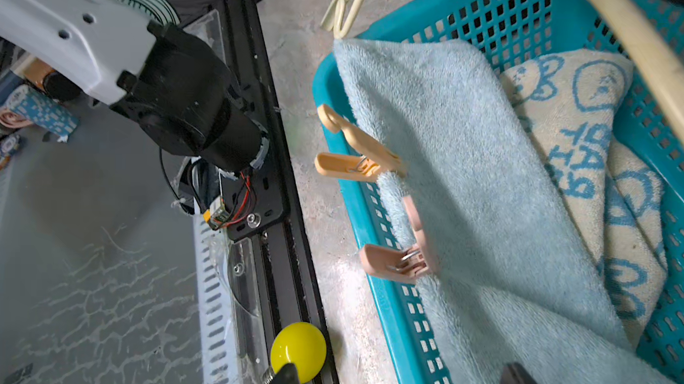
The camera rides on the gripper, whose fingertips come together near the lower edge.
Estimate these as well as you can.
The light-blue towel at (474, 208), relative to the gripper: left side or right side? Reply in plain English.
To bring the tool in line with the light-blue towel at (474, 208), nudge it right.

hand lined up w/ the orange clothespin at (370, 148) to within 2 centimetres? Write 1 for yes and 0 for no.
0

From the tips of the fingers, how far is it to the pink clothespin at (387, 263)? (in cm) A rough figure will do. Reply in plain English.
Distance from the claw tips to the pink clothespin at (387, 263) is estimated at 7 centimetres.

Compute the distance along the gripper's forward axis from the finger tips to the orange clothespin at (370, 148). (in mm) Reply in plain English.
Counting only the direction the gripper points, the orange clothespin at (370, 148) is ahead of the jaw tips by 105 millimetres.

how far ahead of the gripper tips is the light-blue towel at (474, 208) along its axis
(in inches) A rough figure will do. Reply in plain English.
Counting only the direction the gripper points, the light-blue towel at (474, 208) is ahead of the jaw tips by 6 inches.

